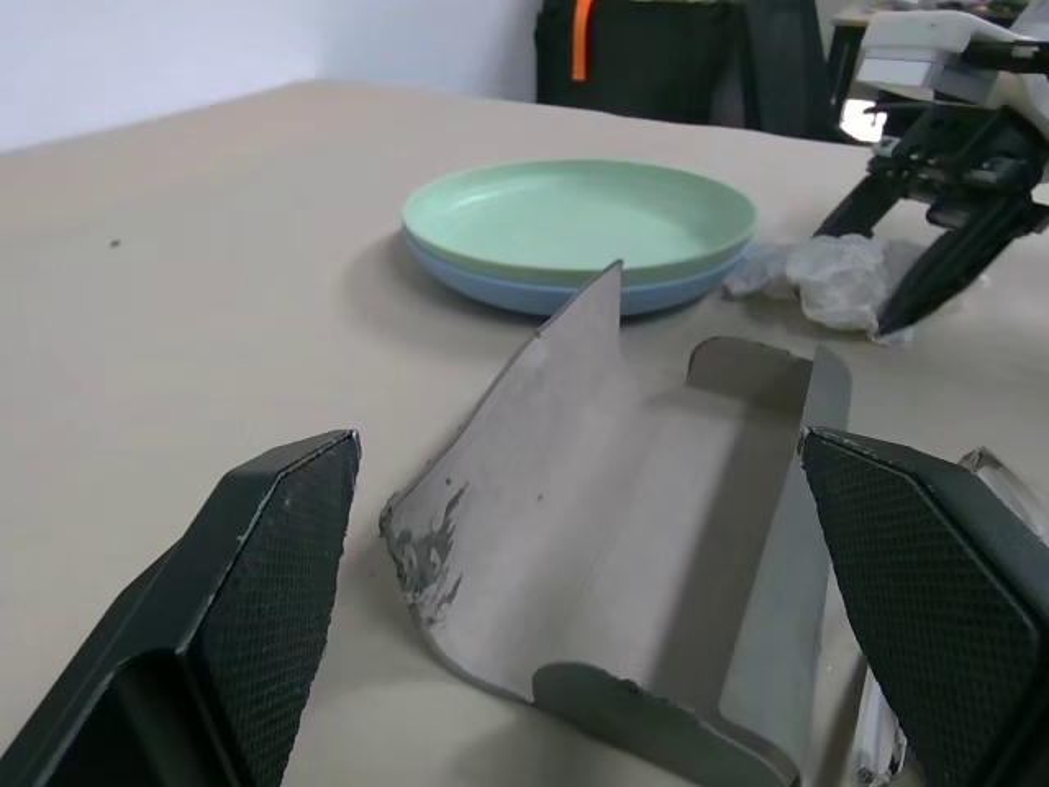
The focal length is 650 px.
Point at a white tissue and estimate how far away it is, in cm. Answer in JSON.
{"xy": [843, 277], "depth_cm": 24.7}
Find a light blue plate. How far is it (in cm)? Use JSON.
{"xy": [515, 295], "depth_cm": 26.5}
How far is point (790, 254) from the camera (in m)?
0.266
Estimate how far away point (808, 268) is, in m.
0.256
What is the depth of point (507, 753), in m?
0.124
